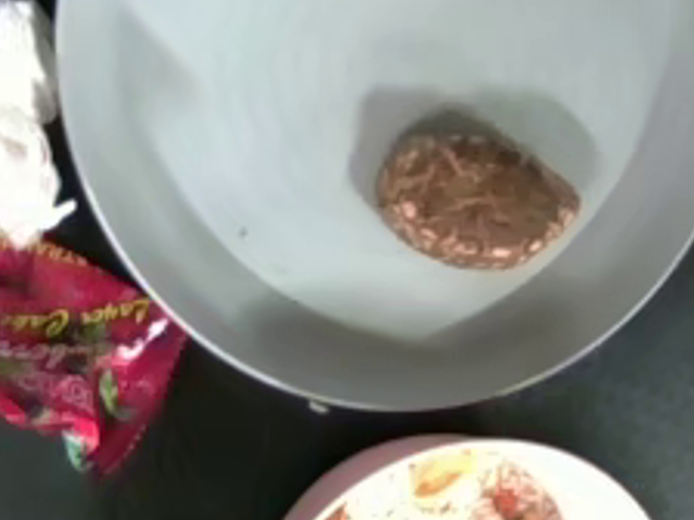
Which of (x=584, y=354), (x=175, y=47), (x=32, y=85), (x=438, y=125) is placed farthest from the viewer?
(x=584, y=354)

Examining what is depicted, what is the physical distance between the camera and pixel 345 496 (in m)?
0.251

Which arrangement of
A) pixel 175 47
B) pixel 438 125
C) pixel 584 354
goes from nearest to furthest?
pixel 175 47
pixel 438 125
pixel 584 354

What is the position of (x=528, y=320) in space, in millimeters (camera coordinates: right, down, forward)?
(52, 18, 293)

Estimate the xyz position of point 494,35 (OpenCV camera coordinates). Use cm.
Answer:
(4.1, -6.2, 28.6)

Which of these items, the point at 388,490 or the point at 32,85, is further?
the point at 388,490

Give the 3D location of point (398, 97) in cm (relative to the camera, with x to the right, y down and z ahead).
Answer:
(1.4, -4.4, 28.1)

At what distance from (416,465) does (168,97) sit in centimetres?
12.1

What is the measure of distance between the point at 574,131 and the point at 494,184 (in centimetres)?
4.5

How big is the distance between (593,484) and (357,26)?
137mm

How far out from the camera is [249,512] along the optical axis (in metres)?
0.286

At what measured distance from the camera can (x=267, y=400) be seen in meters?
0.284

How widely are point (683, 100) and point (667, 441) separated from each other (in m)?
0.105

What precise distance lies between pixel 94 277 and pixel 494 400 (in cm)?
12.3

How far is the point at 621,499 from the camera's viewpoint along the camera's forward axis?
10.26 inches

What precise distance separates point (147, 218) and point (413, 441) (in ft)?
0.303

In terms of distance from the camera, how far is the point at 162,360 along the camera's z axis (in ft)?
0.869

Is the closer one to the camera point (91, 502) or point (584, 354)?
point (91, 502)

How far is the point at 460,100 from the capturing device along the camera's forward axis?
28.5 centimetres

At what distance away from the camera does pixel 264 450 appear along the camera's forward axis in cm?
28.5

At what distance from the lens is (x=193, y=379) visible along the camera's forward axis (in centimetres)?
27.8

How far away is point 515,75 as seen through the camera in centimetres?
28.9

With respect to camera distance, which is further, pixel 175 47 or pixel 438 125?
pixel 438 125
